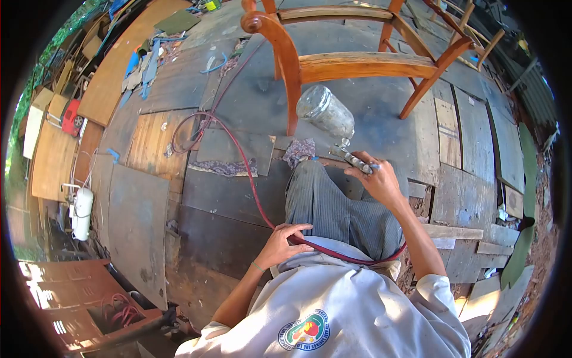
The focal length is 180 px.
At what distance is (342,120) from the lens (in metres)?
0.338

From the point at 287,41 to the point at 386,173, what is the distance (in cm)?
33.2

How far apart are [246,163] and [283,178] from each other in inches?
6.54

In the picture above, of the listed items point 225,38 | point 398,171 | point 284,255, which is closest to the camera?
point 284,255

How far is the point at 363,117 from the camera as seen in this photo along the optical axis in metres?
0.760

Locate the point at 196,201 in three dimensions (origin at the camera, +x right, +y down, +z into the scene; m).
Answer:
(-0.456, 0.098, 0.852)

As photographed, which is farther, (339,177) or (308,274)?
(339,177)

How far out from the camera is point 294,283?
1.064 feet

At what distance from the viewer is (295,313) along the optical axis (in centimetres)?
24.3

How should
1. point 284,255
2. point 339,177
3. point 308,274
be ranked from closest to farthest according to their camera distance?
1. point 308,274
2. point 284,255
3. point 339,177

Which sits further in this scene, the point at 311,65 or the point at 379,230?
the point at 379,230

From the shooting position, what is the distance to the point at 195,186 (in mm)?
859

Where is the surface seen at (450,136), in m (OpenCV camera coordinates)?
(0.922, -0.254, 0.688)

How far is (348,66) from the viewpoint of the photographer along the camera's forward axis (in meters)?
0.380

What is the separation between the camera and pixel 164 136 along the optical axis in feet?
3.151

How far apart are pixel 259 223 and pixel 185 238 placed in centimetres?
46.0

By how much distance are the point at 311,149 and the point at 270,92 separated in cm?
37.3

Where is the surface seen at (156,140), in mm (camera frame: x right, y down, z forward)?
(-875, -278, 978)

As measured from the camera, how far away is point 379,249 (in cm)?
41.5

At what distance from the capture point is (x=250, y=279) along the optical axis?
14.80 inches

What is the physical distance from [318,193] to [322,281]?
287mm

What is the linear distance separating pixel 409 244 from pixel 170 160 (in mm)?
1164

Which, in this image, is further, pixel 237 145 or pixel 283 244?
pixel 237 145
